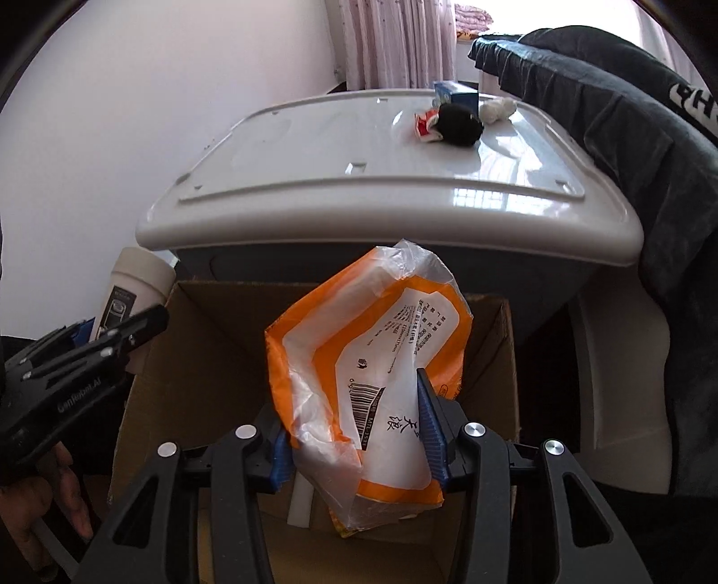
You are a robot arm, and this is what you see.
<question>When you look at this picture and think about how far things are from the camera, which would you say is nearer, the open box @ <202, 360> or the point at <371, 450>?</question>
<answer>The point at <371, 450>, it seems.</answer>
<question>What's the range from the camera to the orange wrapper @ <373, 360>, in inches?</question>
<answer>About 4.1 in from the camera.</answer>
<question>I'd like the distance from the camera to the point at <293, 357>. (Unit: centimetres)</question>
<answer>9.8 cm.</answer>
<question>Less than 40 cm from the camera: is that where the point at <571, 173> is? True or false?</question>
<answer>true</answer>
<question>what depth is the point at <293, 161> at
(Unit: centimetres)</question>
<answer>28.9 cm, roughly.</answer>
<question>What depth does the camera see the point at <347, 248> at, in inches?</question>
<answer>Its depth is about 10.1 in.</answer>
